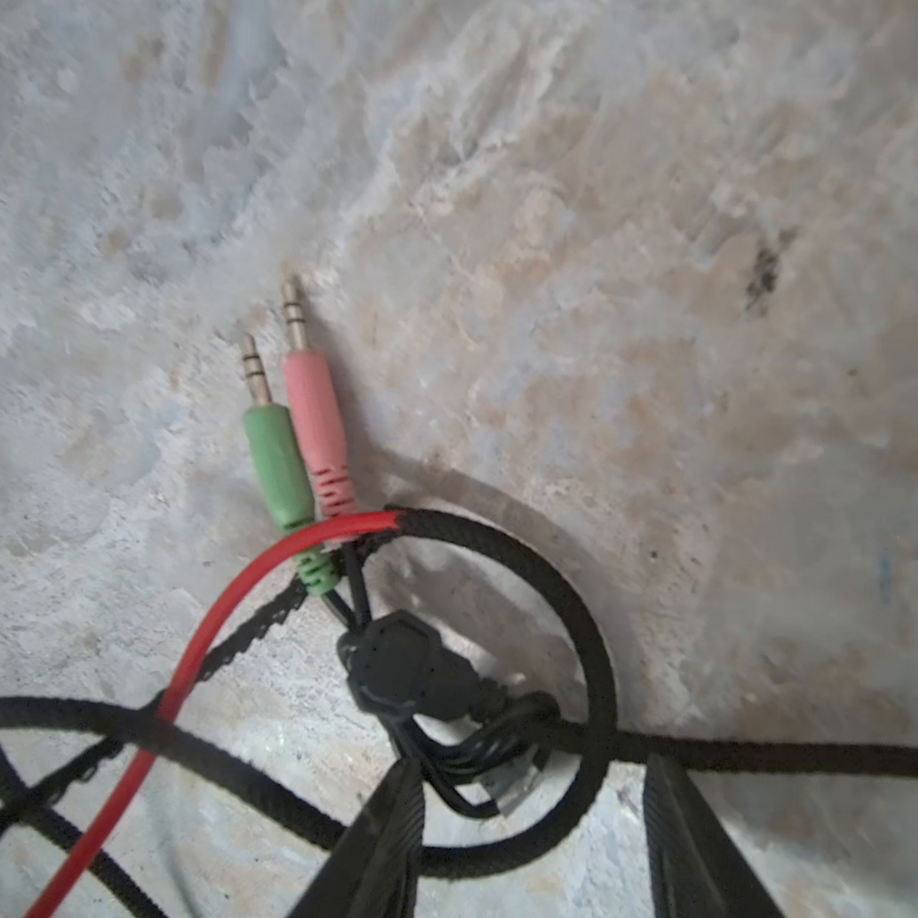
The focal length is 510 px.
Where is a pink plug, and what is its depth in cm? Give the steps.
Location: (309, 377)
Edge pixels: (283, 283), (340, 515)
Size in pixels = √((340 − 283)² + (515 − 283)²) = 239 px
Physical size ≈ 4.5 cm
Distance from the camera = focal length × physical size ÷ size in pixels = 510 × 4.5 ÷ 239 = 9.6 cm
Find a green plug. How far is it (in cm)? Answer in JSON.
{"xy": [278, 463], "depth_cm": 10.0}
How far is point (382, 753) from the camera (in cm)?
11.9
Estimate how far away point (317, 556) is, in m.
0.101
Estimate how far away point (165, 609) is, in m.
0.133
